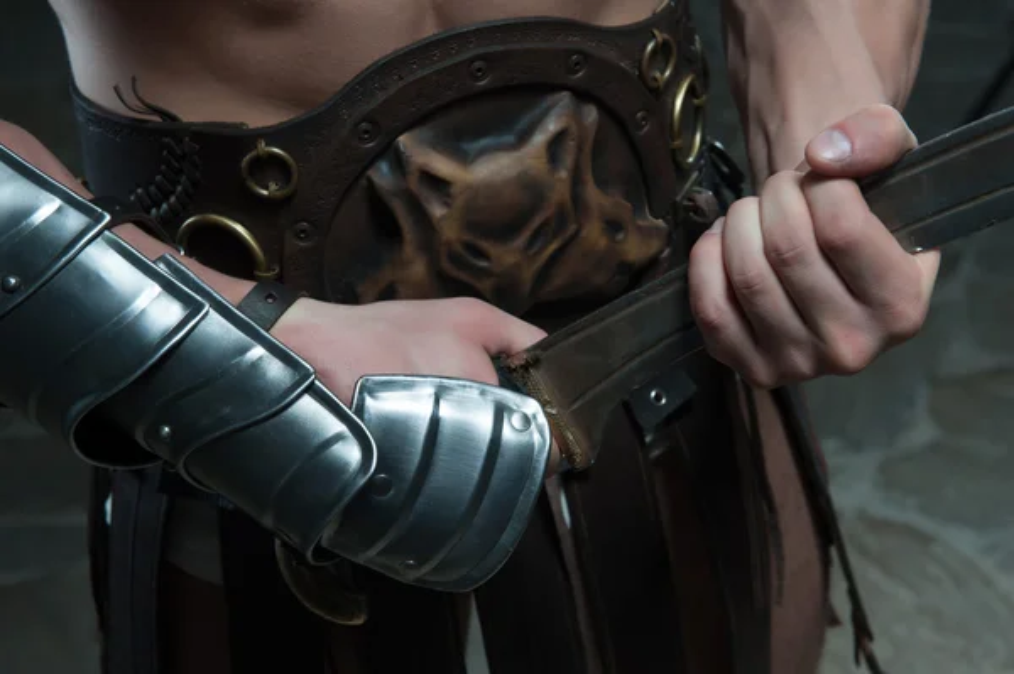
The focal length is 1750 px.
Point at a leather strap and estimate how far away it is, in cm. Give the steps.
Pixel: (267, 303)
Edge pixels: (242, 313), (305, 293)
Size in the image = √((305 - 242)² + (313 - 293)²) = 66 px
Real size ≈ 3.0 cm
Distance = focal length × real size / size in the image = 1750 × 3.0 / 66 = 79.5 cm
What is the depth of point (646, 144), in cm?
93.1
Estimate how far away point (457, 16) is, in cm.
86.9
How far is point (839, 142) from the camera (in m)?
0.783
